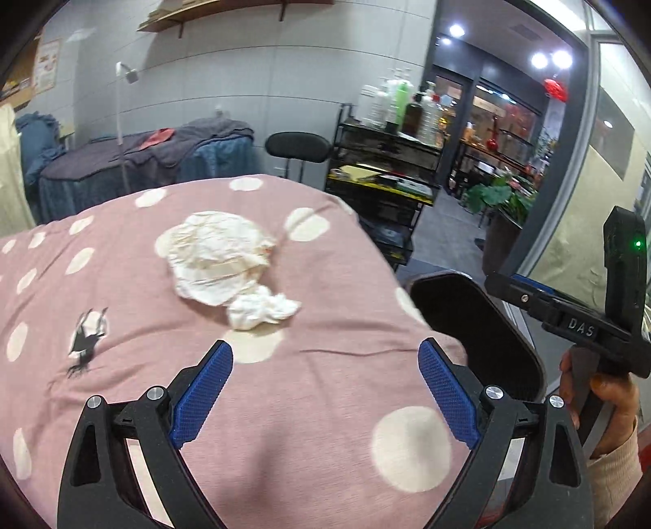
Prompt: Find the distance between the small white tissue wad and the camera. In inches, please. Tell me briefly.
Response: 9.9 inches or so.

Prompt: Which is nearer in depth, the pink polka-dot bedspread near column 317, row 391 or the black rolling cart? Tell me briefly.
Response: Going with the pink polka-dot bedspread.

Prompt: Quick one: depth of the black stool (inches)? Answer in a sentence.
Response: It's 40.2 inches away.

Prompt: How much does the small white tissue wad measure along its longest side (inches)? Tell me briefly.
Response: About 2.8 inches.

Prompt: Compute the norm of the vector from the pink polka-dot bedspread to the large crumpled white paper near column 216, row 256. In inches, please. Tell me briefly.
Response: Straight line: 7.5 inches.

